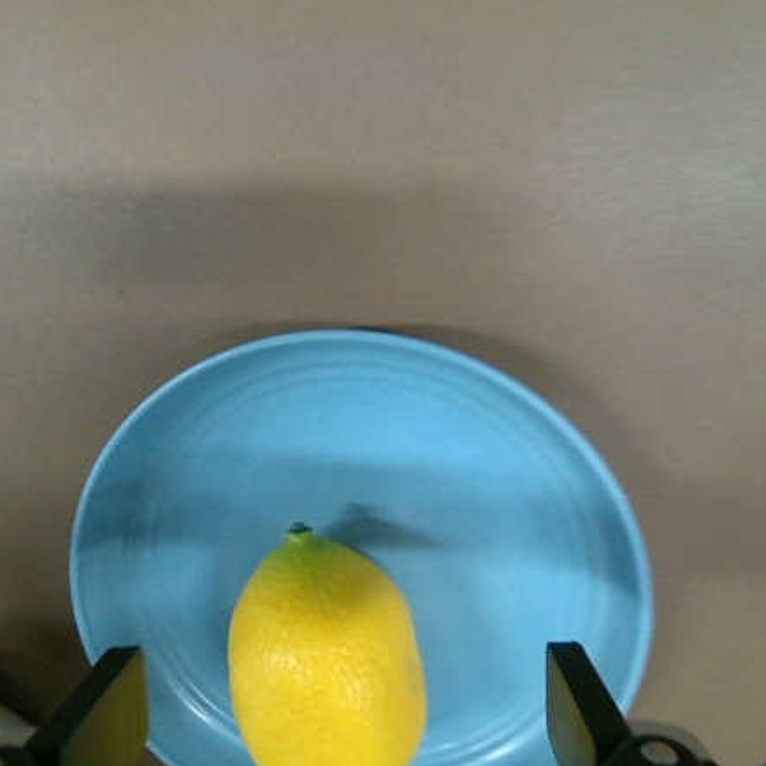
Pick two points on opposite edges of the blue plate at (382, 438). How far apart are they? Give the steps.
True span ≈ 19.6 cm
Edges: (71, 577), (649, 577)
Span in the image = 649 - 71 = 578 px
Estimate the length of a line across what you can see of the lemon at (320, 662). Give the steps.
True span ≈ 5.9 cm
Edges: (231, 675), (417, 649)
Span in the image = √((417 - 231)² + (675 - 649)²) = 188 px
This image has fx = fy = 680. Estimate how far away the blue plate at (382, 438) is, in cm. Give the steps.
Distance = focal length × true span / span in the image = 680 × 19.6 / 578 = 23.1 cm
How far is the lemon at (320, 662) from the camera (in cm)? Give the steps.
Distance = focal length × true span / span in the image = 680 × 5.9 / 188 = 21.3 cm
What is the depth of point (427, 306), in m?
0.226
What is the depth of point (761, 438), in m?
0.227
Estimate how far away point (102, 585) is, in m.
0.244
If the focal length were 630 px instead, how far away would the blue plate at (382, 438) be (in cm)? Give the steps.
Distance = focal length × true span / span in the image = 630 × 19.6 / 578 = 21.4 cm
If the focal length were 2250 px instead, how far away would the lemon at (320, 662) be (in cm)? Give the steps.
Distance = focal length × true span / span in the image = 2250 × 5.9 / 188 = 70.6 cm
